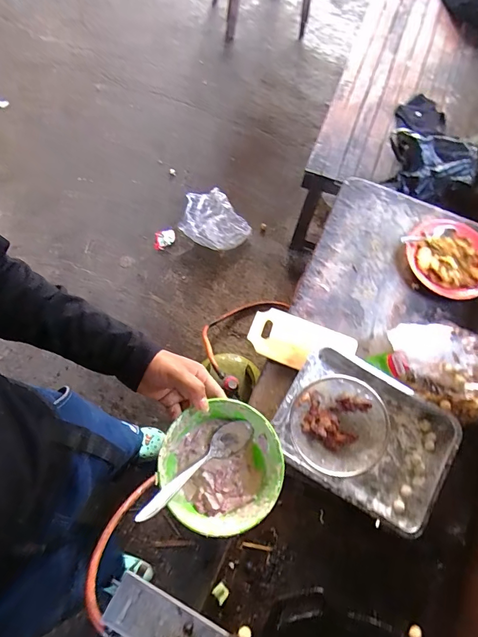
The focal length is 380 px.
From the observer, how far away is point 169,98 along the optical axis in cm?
177.5

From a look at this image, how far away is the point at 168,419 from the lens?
136.1cm

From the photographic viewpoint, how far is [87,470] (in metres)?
0.623

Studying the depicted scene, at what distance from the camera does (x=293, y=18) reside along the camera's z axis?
1.990 m

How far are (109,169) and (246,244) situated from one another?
2.320 ft

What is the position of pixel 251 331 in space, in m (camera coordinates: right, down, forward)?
(0.029, 0.030, 0.878)

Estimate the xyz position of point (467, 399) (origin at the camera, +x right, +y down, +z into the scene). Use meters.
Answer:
(0.479, 0.170, 0.806)

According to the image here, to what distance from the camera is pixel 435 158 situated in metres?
1.123

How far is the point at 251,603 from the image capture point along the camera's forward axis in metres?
0.709

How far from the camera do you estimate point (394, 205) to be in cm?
102.5

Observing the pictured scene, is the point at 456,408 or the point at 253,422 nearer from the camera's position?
the point at 253,422

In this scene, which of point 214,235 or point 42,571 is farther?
point 214,235

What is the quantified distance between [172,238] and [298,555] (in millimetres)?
1226

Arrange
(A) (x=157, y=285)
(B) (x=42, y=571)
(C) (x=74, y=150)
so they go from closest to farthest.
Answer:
(B) (x=42, y=571) < (A) (x=157, y=285) < (C) (x=74, y=150)

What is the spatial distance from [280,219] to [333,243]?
2.429ft

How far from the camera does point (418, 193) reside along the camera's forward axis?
113.0 centimetres

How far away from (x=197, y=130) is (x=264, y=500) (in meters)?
1.680

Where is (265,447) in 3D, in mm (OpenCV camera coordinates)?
(33, 163, 486)

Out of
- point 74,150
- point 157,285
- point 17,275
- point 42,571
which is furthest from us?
point 74,150

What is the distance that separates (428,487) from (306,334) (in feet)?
1.269

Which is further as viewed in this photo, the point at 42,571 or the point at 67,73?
the point at 67,73

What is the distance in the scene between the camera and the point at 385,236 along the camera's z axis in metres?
0.994

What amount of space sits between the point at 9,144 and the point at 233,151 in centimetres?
99.8
